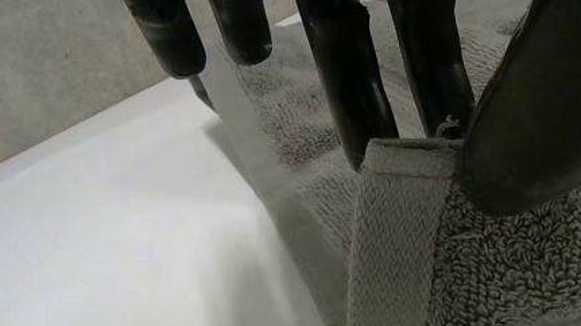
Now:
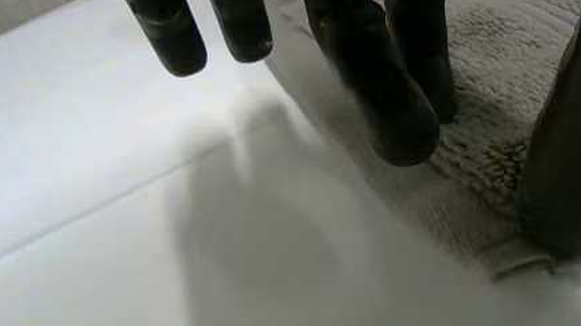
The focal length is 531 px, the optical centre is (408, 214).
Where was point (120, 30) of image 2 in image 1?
[140, 170]
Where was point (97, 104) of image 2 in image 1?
[122, 271]
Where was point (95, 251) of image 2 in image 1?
out of view
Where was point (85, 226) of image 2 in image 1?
out of view
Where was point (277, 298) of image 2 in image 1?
out of view
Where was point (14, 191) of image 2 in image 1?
out of view
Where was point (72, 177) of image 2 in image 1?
out of view
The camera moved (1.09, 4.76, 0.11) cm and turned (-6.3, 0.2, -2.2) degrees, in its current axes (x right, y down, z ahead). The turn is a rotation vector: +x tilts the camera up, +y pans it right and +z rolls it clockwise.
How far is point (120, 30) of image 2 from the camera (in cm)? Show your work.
Same point in image 1: (140, 170)
Lens distortion: small
With the camera's turn undone = (140, 170) rotated by (6.3, -0.2, 2.2) degrees = (136, 100)
Parallax in y = 100 - 30 = 70 px
Pixels from centre = 100 - 214 = -114 px
Depth = (focal length * move down - pixels from centre * move ahead) / parallax = (531 * 4.76 - (-114) * 0.11) / 70 = (2527.56 - (-12.54)) / 70 = 2540.1 / 70 = 36.3 cm
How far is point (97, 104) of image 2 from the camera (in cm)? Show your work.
Same point in image 1: (122, 271)
Lens distortion: small
With the camera's turn undone = (122, 271) rotated by (6.3, -0.2, 2.2) degrees = (120, 201)
Parallax in y = 201 - 104 = 97 px
Pixels from centre = 201 - 214 = -13 px
Depth = (focal length * move down - pixels from centre * move ahead) / parallax = (531 * 4.76 - (-13) * 0.11) / 97 = (2527.56 - (-1.43)) / 97 = 2528.99 / 97 = 26.1 cm
